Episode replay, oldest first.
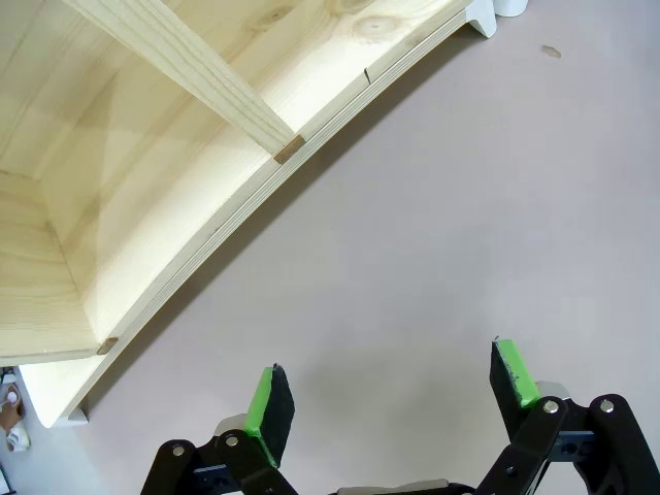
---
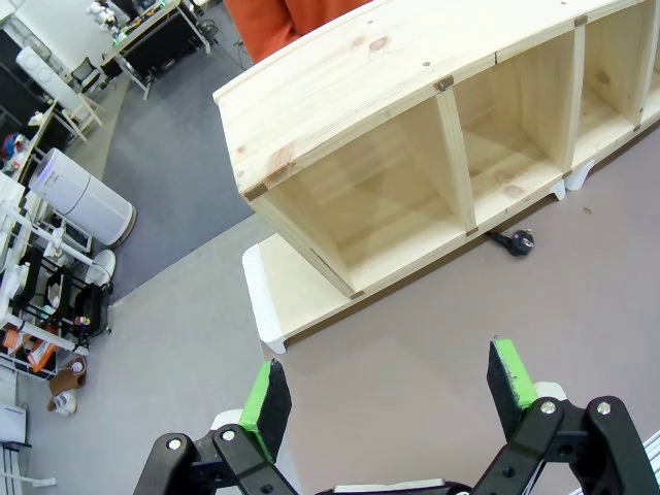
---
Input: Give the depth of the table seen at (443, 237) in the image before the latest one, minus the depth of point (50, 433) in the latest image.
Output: -1739 millimeters
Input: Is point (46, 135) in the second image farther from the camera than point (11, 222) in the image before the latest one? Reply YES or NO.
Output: YES
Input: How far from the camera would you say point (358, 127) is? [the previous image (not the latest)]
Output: 259 millimeters
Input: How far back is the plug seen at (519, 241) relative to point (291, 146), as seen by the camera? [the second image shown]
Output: 199 millimeters
